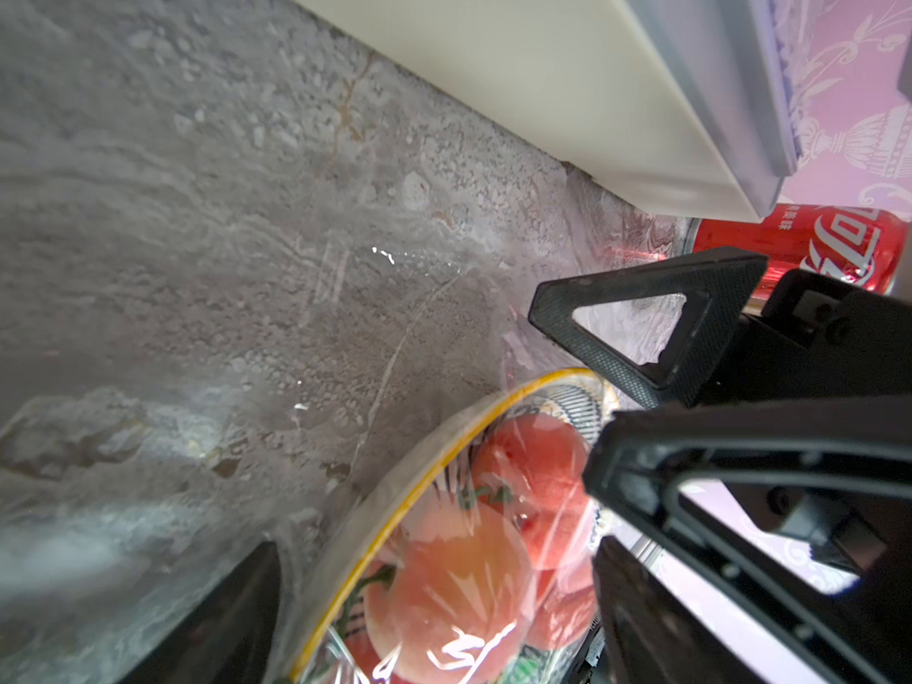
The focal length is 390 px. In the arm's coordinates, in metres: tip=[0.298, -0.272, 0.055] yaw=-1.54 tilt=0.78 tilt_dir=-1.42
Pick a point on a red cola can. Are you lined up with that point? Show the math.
Red cola can: pixel (798, 245)
Where the gripper would land if it went straight down: (440, 556)
Error right in the picture ≈ 0.303 m
Error up in the picture ≈ 0.039 m
Picture right, in the arm's axes = (cos(yaw), sin(yaw)) = (cos(-1.54), sin(-1.54)) = (0.031, -1.000)
Picture up, in the arm's axes = (-sin(yaw), cos(yaw)) = (1.000, 0.031)
Move = error right * picture right + error up * picture up = 0.303 * (0.031, -1.000) + 0.039 * (1.000, 0.031) = (0.048, -0.302) m
New position = tip + move = (0.298, -0.272) + (0.048, -0.302) = (0.346, -0.574) m
Distance to move = sqrt(0.048^2 + (-0.302)^2) = 0.306 m
Lined up (within 0.02 m)? 0.306 >= 0.02, so no
